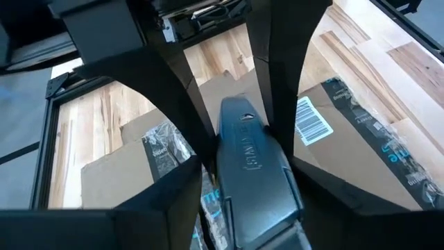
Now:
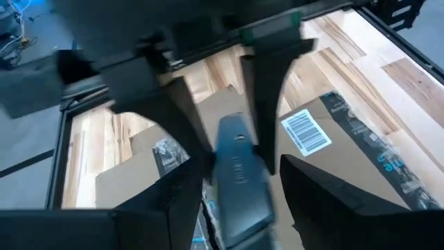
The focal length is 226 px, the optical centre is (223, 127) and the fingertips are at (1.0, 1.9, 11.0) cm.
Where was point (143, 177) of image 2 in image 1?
[133, 168]
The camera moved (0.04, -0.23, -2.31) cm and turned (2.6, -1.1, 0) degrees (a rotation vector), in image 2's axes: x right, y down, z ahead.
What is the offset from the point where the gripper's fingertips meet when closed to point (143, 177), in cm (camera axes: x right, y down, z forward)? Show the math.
Match in image 1: (133, 168)
Lens distortion: small
Without the rotation = (133, 168) rotated by (-2.6, 1.1, 0) degrees = (137, 178)
Shift in x = 137 − 143 = -6 px, too small to triangulate
Depth by eye ≈ 29.6 cm
Right of the camera = (x − centre x) × depth / focal length = (143 − 223) × 29.6 / 226 = -10.5 cm
Down from the camera = (y − centre y) × depth / focal length = (177 − 127) × 29.6 / 226 = 6.5 cm
Offset = (right, down, depth) − fingertips = (-10.5, 6.5, 29.6) − (1.0, 1.9, 11.0) = (-11.5, 4.6, 18.6) cm
Would the fingertips close on that exact spot? no
